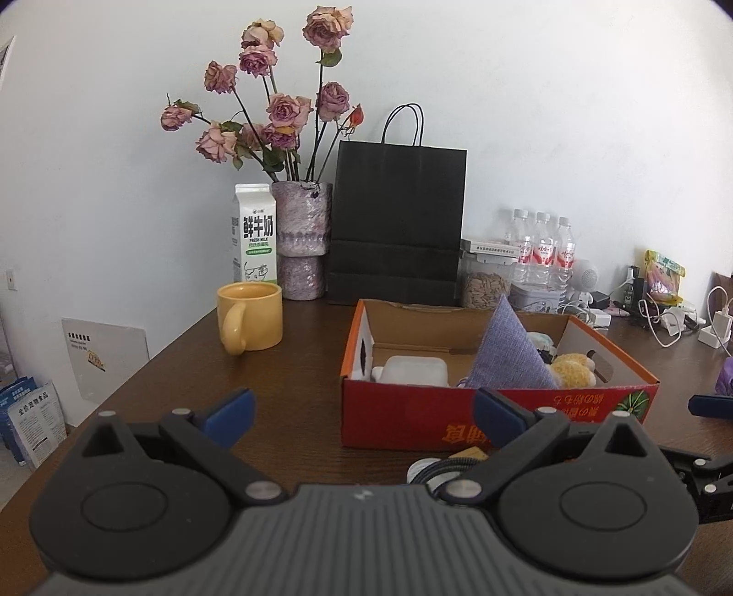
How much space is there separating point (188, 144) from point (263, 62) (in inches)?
15.10

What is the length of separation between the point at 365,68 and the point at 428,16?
0.225 metres

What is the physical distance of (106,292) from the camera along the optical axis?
32.05 inches

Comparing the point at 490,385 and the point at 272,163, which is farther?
the point at 272,163

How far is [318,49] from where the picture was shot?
628mm

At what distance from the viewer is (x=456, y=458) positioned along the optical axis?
0.763 feet

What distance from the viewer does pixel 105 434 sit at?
70mm

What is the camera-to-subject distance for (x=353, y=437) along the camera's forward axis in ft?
0.900

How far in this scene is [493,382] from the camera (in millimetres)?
307

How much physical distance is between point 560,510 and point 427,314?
16.84 inches

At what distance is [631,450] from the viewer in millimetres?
65

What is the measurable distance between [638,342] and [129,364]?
4.449 feet

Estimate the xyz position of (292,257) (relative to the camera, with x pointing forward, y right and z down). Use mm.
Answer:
(667, -143, -97)

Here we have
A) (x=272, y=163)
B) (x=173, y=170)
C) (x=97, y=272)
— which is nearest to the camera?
(x=272, y=163)

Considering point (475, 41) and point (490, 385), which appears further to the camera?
point (475, 41)

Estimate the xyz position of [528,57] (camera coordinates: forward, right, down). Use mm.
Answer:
(609, 406, -617)

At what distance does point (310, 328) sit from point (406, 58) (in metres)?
0.638

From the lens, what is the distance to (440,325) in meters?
0.474

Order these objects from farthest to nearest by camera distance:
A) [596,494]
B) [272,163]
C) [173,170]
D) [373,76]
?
[173,170]
[373,76]
[272,163]
[596,494]

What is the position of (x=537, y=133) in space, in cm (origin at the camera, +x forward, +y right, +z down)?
(67.1, 41.5, -41.4)

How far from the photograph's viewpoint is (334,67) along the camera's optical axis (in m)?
0.643

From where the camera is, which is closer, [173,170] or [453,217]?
[453,217]

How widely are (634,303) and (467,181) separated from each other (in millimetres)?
566
